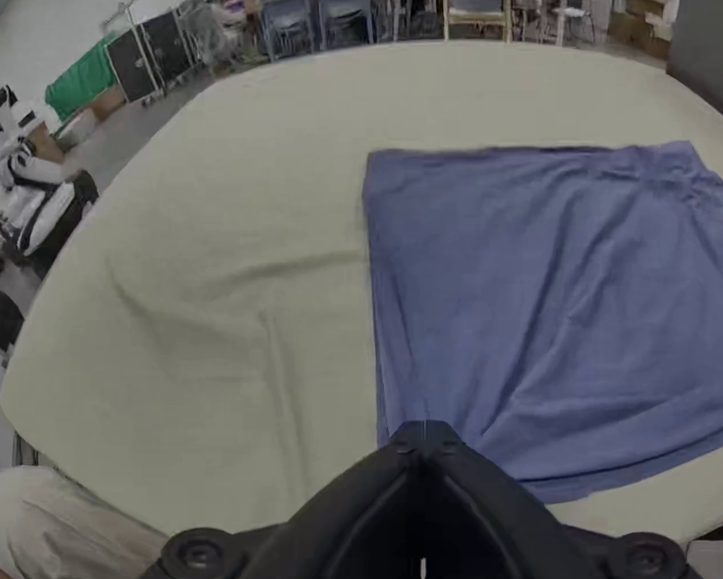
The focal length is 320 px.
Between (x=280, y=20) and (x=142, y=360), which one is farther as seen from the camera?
(x=280, y=20)

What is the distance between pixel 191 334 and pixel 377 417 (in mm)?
253

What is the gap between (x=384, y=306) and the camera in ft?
1.104

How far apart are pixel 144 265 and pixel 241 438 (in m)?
0.370

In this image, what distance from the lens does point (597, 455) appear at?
0.200m

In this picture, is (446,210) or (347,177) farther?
(347,177)

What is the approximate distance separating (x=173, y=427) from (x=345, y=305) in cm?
24.0

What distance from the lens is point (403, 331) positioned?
31.5 centimetres

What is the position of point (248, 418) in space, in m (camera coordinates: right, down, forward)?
(-0.115, 0.124, 0.295)

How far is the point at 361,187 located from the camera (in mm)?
466

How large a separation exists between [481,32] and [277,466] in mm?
3541

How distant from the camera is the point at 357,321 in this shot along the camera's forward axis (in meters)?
0.336

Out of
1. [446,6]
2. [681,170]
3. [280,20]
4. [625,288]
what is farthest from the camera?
[280,20]

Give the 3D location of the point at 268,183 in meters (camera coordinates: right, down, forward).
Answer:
(-0.164, -0.179, 0.533)

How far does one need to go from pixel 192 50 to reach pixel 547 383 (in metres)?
6.377

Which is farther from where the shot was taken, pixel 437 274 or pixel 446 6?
pixel 446 6

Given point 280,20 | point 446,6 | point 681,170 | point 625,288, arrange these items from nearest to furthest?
point 625,288, point 681,170, point 446,6, point 280,20

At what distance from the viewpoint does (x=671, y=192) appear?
1.116 feet

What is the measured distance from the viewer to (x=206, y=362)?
0.345m

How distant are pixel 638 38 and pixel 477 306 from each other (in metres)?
6.108

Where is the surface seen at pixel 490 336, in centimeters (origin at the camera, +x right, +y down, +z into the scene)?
(12.1, 4.5, 28.7)

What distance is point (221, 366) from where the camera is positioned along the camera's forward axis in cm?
33.7

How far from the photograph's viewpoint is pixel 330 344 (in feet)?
1.069
